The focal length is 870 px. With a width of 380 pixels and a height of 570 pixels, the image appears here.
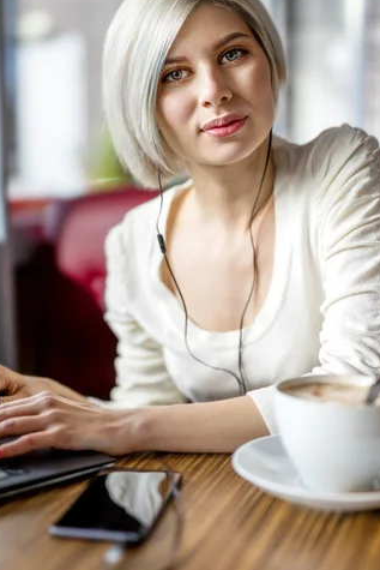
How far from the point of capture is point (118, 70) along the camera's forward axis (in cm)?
142

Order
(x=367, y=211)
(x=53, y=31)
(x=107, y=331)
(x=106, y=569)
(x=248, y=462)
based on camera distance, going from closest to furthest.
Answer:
1. (x=106, y=569)
2. (x=248, y=462)
3. (x=367, y=211)
4. (x=107, y=331)
5. (x=53, y=31)

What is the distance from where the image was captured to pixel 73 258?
2.29 meters

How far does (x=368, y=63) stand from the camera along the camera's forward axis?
14.6ft

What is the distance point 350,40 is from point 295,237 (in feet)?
10.8

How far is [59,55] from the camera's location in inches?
120

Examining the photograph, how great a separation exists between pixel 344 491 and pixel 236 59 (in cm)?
79

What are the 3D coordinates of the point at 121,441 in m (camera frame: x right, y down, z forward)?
(-0.08, 0.18, 1.01)

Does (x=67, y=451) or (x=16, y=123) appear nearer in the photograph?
(x=67, y=451)

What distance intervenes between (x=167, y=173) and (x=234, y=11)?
1.11ft

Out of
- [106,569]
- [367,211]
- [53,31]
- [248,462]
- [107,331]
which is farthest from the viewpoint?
[53,31]

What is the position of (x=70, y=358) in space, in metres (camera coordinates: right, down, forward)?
(-0.33, 0.20, 2.37)

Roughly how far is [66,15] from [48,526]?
2.61 meters

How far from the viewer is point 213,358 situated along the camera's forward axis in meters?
1.46

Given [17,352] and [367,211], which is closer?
[367,211]

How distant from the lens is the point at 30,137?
2794 mm

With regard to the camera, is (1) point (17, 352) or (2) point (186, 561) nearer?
(2) point (186, 561)

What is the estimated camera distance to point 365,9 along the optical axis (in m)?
4.36

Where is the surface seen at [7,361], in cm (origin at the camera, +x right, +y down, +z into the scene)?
(-49, 20, 233)

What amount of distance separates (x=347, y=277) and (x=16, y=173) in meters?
1.62

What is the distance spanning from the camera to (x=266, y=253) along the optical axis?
148 centimetres

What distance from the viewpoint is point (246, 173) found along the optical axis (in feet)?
4.97

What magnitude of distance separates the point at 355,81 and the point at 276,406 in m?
3.88
